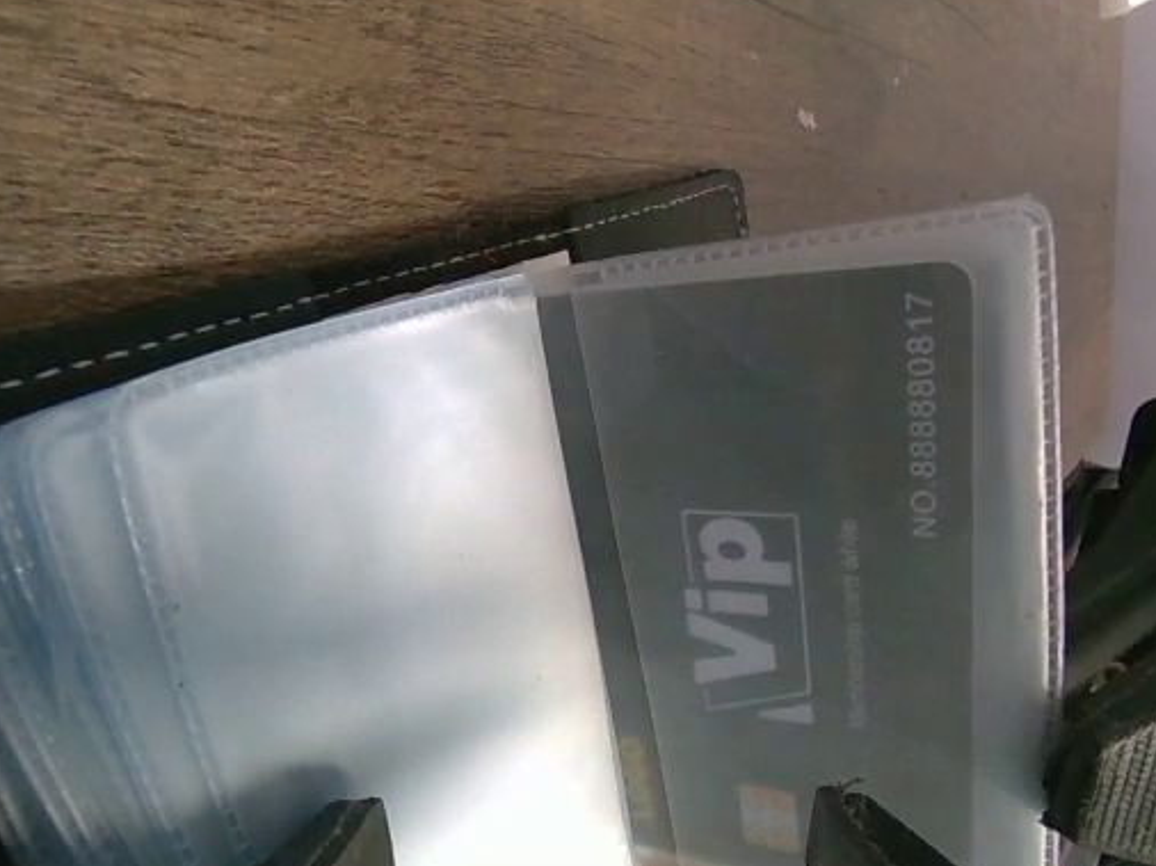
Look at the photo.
In the real world, how wide is the dark Vip card at <771, 480>?
About 50 mm.
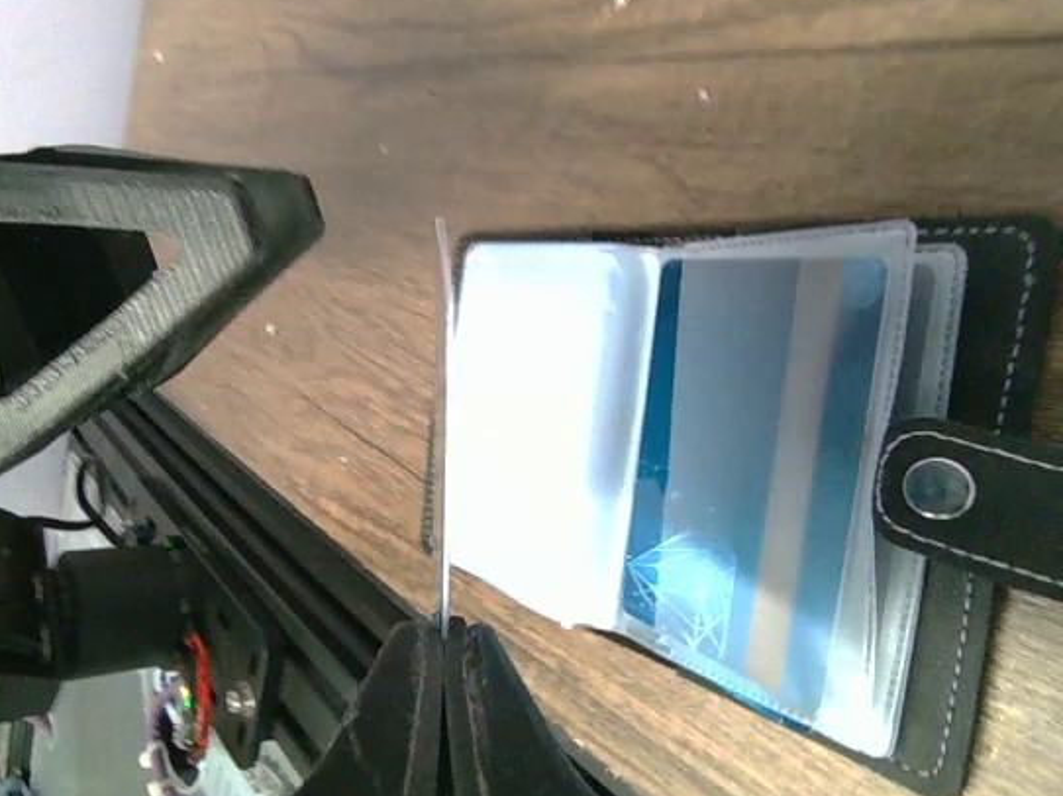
In the real world, how wide is the blue credit card at <763, 344>?
About 48 mm.
